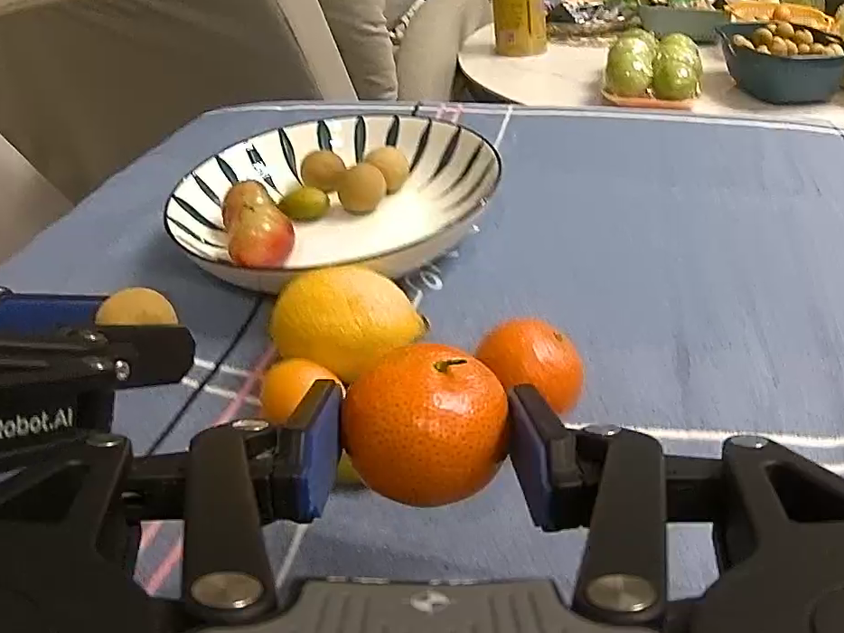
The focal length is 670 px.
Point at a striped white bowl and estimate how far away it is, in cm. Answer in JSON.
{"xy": [444, 171], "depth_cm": 39.7}
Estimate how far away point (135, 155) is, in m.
0.845
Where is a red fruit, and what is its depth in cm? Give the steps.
Pixel: (263, 236)
Edges: (229, 236), (295, 236)
Apparent size = 295 − 229 = 66 px
Physical size ≈ 3.2 cm
Distance from the camera = focal length × physical size / apparent size = 670 × 3.2 / 66 = 32.5 cm
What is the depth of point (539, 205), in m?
0.380
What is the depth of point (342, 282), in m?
0.258
